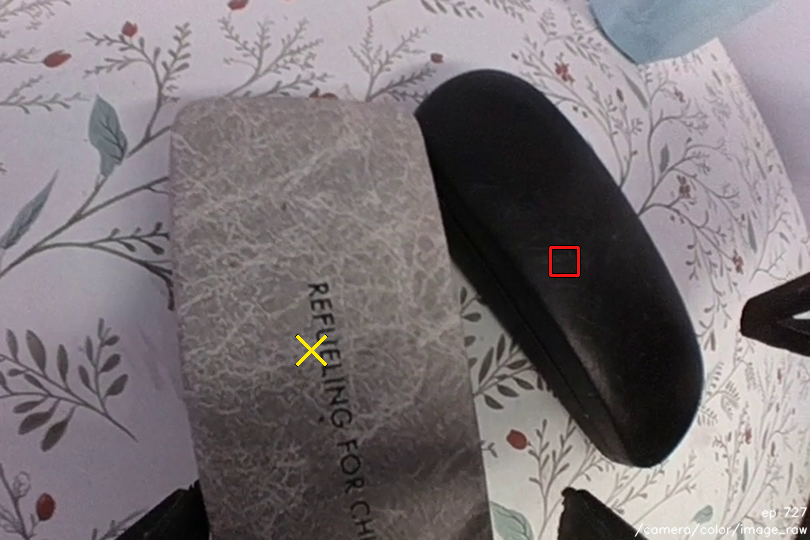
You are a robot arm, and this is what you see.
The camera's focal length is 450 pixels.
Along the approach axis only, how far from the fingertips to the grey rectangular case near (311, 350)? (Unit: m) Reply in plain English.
The remaining forward travel before the fingers are even with the grey rectangular case near (311, 350) is 0.016 metres.

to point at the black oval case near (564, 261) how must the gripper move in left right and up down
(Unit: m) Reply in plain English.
The end effector points straight at the black oval case near (564, 261) after shifting 0.054 metres right and 0.040 metres up.

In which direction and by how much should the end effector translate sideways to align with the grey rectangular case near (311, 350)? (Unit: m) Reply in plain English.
The arm's lateral step to align the jaws with the grey rectangular case near (311, 350) is 0.015 metres left.

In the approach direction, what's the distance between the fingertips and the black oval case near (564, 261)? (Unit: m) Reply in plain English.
For the fingertips to be even with the black oval case near (564, 261), the arm must advance 0.055 metres.

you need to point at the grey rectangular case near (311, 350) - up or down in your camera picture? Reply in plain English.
In the wrist camera image, pointing straight at the grey rectangular case near (311, 350) requires the gripper to move up.

